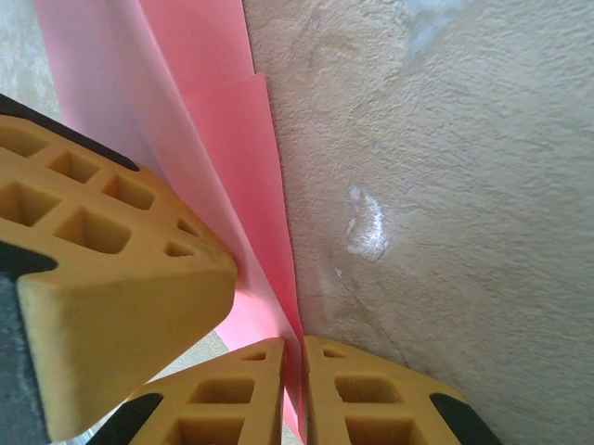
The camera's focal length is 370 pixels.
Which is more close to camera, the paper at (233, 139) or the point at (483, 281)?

It looks like the point at (483, 281) is nearer.

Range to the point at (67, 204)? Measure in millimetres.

I'd say 63 millimetres.

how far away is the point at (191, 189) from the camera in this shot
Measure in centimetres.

Somewhere near 9.3 centimetres.

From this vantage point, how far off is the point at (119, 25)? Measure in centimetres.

Somewhere near 9.9 centimetres.

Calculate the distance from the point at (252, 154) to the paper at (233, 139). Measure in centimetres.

Estimated: 0.6 centimetres.

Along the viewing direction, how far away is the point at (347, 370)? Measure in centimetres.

Approximately 7.2 centimetres.

